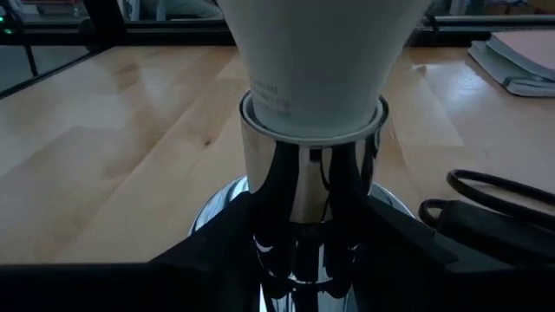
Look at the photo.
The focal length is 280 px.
Please tell me whether the surface at (19, 221) or the white lightbulb at (321, 52) is farther from the camera. Answer: the surface at (19, 221)
Work out which of the surface at (22, 165) and the surface at (327, 108) is closer to the camera. Answer: the surface at (327, 108)
Could you estimate how far the surface at (366, 192) is from the camera? (in cm) Answer: 9 cm
From the surface at (39, 228), how far is the white lightbulb at (321, 52)? (in cm) Answer: 17 cm
Estimate how far from the lens the surface at (115, 127) is. (in cm) Answer: 23 cm
How far is the surface at (39, 228) from where the picture was taken? (in cm) Answer: 15 cm
Give me the depth of the surface at (483, 61). (in cm) Answer: 30 cm
Can you estimate how far the surface at (115, 127) is from the surface at (483, 61)? (in cm) Answer: 36 cm
